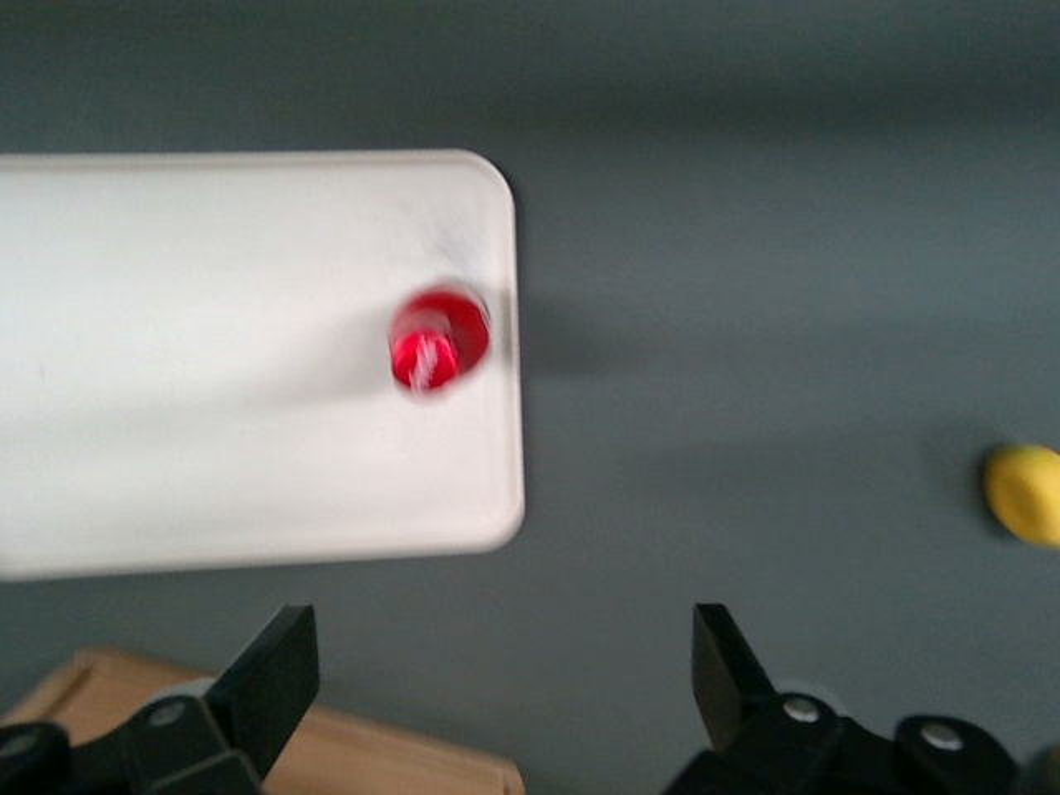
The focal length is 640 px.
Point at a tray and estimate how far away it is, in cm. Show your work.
Position in the image: (197, 333)
Edges: (257, 154), (262, 563)
Span in the image = √((262 − 257)² + (563 − 154)²) = 409 px
True span ≈ 27.2 cm
Depth = focal length × true span ÷ span in the image = 640 × 27.2 ÷ 409 = 42.6 cm
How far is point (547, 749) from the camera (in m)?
0.506
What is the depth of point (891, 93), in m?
0.419
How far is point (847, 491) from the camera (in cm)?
48.2
